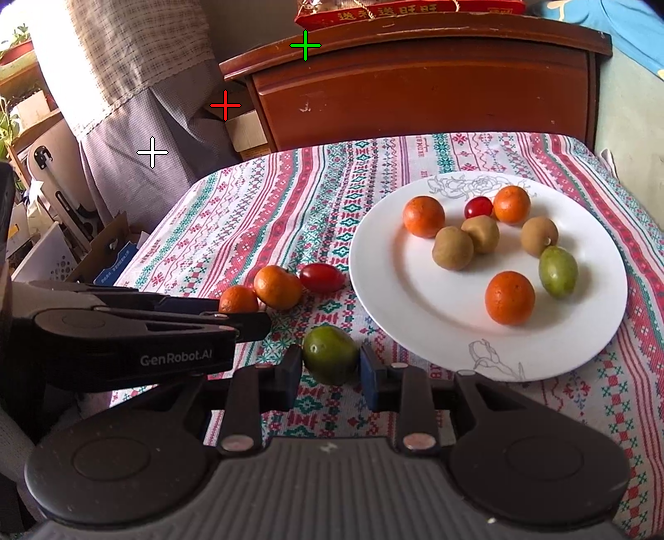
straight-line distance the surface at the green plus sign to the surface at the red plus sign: 38 centimeters
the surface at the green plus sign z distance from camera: 28 centimeters
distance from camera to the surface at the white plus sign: 49 centimeters
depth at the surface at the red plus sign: 58 centimeters
